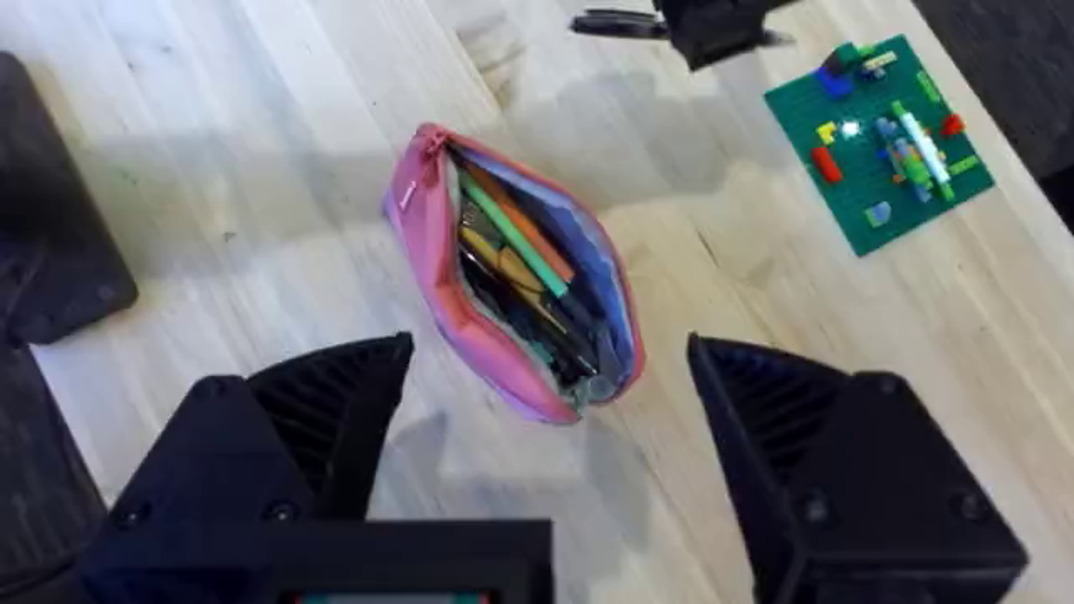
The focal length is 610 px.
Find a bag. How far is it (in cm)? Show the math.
Location: (522, 287)
Opposite edges: (411, 142), (616, 397)
Apparent span = √((616 − 411)² + (397 − 142)²) = 327 px
Physical span ≈ 21.4 cm
Depth = focal length × physical span / apparent span = 610 × 21.4 / 327 = 39.9 cm
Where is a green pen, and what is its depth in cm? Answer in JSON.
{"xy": [510, 235], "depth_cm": 41.5}
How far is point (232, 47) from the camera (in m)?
0.460
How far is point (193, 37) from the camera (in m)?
0.457
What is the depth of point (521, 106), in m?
0.490
